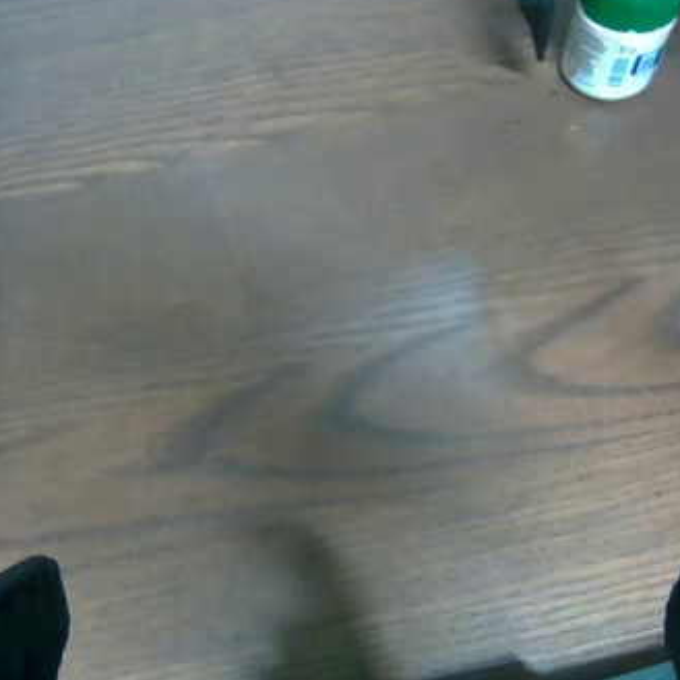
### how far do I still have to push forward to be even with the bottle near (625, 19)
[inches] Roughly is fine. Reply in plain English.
Depth-wise, along the approach, the bottle near (625, 19) lies in front of the fingers by 16 in.

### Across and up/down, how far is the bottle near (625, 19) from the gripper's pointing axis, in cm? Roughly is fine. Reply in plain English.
To center the bottle near (625, 19) on the tool axis, the gripper moves 17 cm right and 8 cm up.

